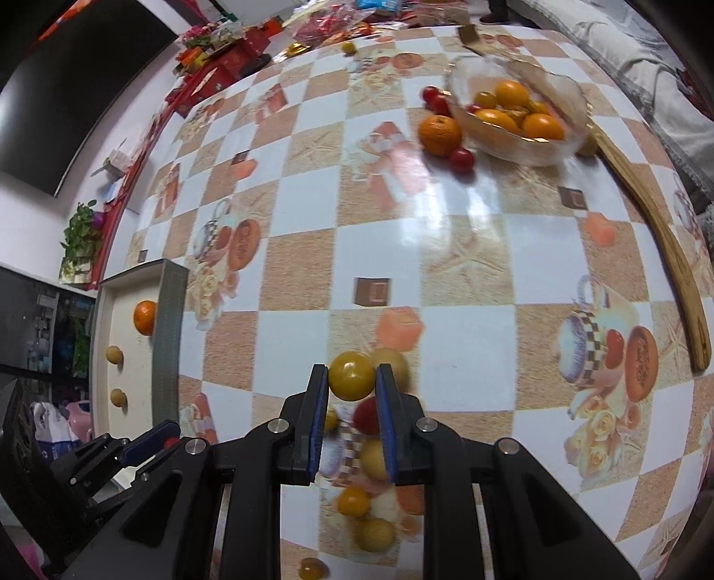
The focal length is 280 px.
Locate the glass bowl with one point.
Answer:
[567,85]

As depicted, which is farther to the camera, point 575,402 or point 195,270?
point 195,270

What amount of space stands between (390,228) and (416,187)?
0.132ft

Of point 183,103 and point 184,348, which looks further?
point 183,103

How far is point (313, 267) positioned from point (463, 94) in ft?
0.681

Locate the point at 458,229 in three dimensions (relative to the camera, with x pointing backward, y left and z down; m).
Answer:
(-0.175, -0.075, -0.052)

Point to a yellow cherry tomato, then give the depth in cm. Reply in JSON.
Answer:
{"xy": [351, 376], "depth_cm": 11.2}

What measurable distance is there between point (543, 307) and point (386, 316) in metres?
0.106

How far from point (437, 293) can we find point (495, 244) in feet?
0.179

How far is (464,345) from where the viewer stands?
15.9 centimetres

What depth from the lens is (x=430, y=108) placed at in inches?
8.14

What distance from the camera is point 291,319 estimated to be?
0.205 meters

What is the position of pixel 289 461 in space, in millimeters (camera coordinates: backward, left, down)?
(-66, 17, 43)

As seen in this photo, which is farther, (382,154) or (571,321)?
(382,154)

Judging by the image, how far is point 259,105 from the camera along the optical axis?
12.19 inches

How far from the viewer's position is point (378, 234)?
0.196m

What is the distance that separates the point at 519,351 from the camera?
0.145 m

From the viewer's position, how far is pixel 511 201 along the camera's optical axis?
165mm

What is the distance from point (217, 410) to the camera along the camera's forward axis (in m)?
0.212
